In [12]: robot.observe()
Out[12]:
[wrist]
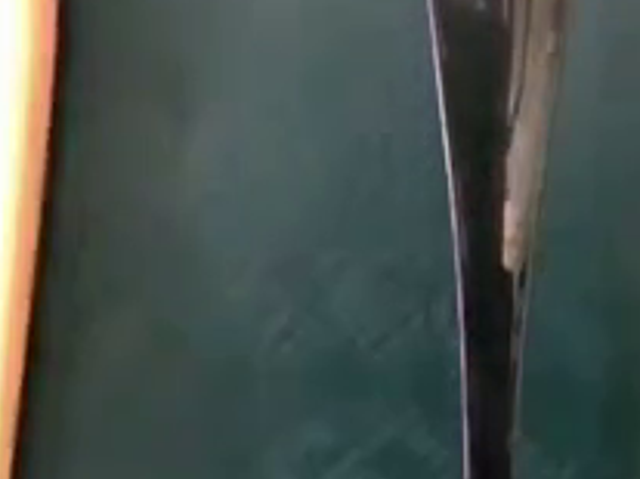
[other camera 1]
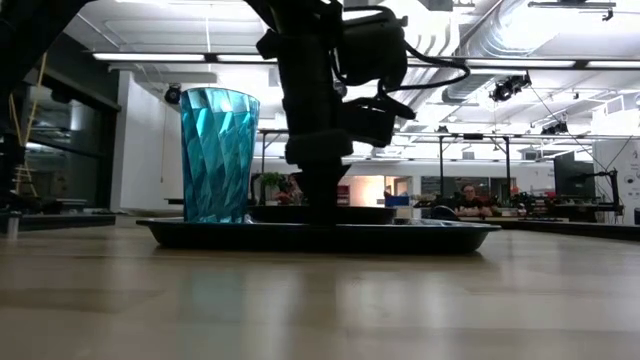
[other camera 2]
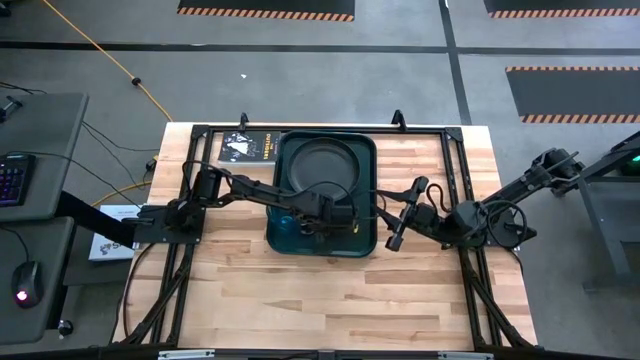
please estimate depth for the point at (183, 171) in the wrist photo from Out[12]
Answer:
Looks like 117 mm.
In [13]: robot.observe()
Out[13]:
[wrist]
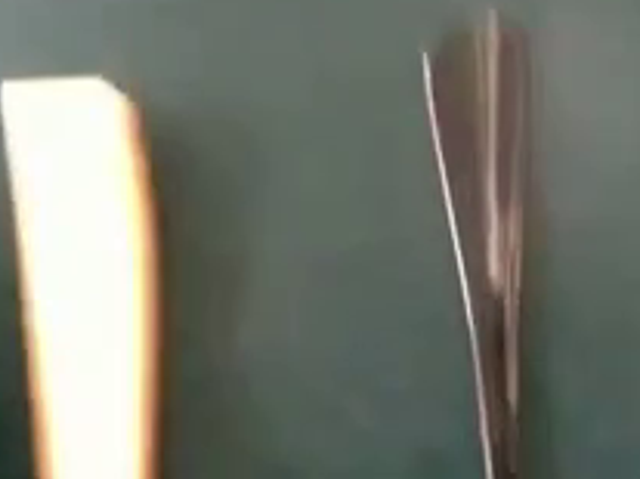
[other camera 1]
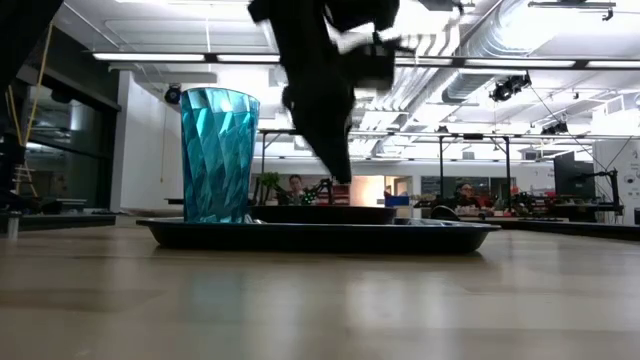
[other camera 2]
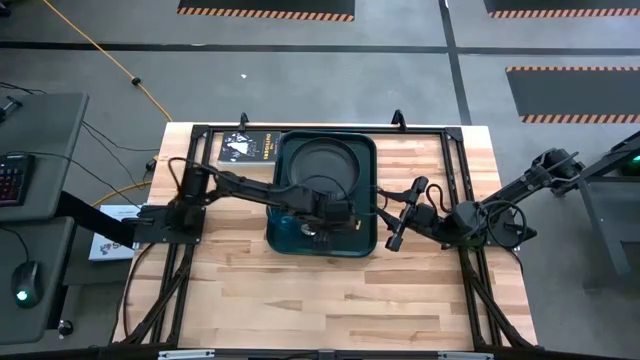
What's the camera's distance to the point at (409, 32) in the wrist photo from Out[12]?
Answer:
About 112 mm from the camera.
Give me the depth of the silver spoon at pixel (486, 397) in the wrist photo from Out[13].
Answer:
Approximately 155 mm.
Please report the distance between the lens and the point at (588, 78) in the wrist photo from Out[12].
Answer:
I'd say 108 mm.
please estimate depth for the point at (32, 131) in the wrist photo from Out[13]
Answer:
Maybe 161 mm.
